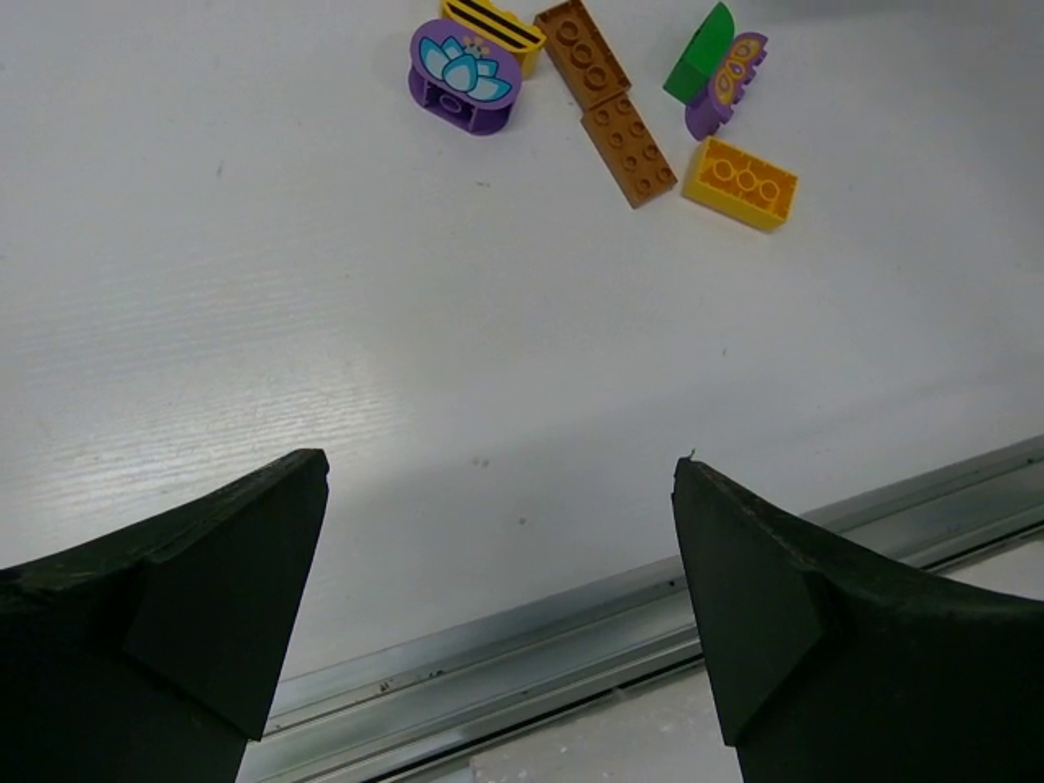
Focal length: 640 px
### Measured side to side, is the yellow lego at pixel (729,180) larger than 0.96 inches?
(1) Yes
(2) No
1

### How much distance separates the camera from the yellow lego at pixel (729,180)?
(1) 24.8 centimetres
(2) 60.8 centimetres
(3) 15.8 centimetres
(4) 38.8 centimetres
4

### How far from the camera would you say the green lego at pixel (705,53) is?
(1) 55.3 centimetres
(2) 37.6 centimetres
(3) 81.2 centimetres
2

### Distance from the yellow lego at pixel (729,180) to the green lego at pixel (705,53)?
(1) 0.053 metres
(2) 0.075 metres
2

